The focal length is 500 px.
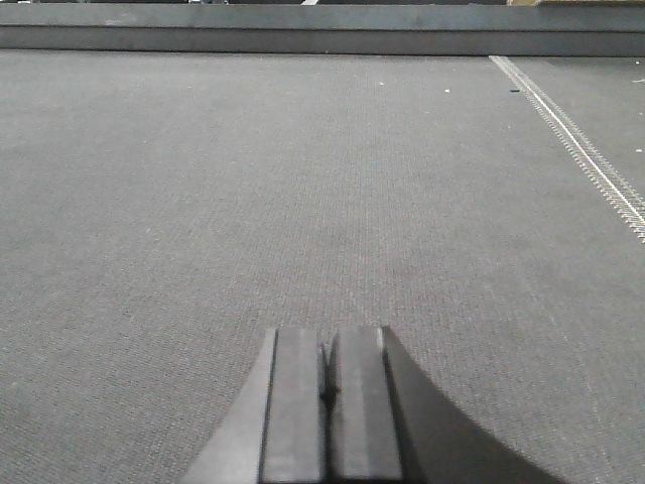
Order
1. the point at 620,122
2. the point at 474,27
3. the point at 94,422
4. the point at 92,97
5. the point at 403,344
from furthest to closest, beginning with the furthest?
the point at 474,27 → the point at 92,97 → the point at 620,122 → the point at 403,344 → the point at 94,422

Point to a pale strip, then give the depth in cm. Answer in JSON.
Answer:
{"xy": [574, 141], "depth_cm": 52.5}

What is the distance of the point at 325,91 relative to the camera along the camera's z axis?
0.69 m

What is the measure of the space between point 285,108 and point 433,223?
0.31m

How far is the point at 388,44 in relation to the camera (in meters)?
0.85

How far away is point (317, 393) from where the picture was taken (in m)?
0.09

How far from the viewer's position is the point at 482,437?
7.8 centimetres

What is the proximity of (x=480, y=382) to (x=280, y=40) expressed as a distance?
74.2 cm

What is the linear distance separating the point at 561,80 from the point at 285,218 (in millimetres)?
520

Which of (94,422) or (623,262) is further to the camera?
(623,262)

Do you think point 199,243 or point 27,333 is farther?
point 199,243

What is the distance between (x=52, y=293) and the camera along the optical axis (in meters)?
0.32

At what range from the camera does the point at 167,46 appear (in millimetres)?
886

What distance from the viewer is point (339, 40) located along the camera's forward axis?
33.52 inches

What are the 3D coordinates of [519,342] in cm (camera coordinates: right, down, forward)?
(10.9, 6.5, 27.8)

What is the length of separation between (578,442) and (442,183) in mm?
263

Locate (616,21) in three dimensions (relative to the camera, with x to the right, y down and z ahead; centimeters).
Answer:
(46.1, -32.0, 78.7)

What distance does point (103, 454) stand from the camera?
22.2 cm
